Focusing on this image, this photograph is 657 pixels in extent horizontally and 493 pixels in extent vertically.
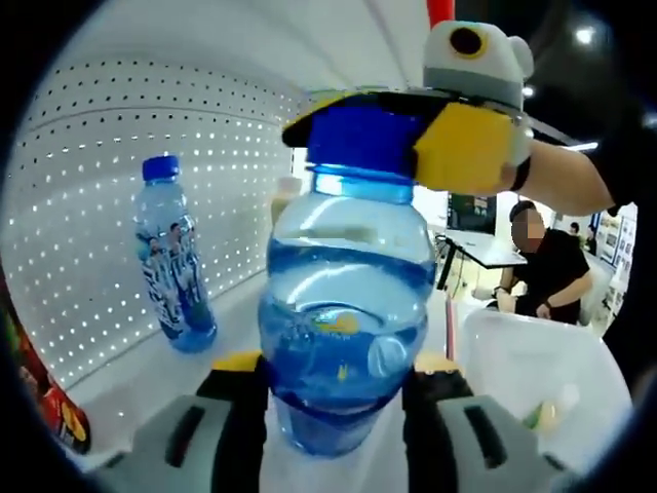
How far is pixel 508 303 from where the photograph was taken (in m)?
0.791

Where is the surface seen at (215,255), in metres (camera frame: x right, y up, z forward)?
(-0.195, -0.010, 0.312)

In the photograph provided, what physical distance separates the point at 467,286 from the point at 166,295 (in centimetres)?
267.6

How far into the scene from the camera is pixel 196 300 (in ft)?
0.601

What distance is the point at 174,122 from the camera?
0.595 ft

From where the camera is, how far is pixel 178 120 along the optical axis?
0.610 ft

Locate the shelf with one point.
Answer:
[154,375]

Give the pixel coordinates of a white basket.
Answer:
[534,371]

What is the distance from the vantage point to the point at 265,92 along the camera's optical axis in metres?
0.299

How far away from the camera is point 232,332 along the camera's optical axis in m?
0.239

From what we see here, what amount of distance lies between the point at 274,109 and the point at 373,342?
0.421 metres

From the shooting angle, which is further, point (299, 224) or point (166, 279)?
point (166, 279)

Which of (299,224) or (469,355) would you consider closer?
(299,224)

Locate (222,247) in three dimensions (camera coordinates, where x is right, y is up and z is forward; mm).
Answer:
(-187, 4, 323)

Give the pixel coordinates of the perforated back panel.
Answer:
[123, 185]

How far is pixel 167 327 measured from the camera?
0.550 feet

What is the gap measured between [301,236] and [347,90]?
0.409 metres

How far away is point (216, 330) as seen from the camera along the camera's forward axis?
8.54 inches

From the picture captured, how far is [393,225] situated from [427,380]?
2.63 inches

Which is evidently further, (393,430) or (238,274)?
(238,274)
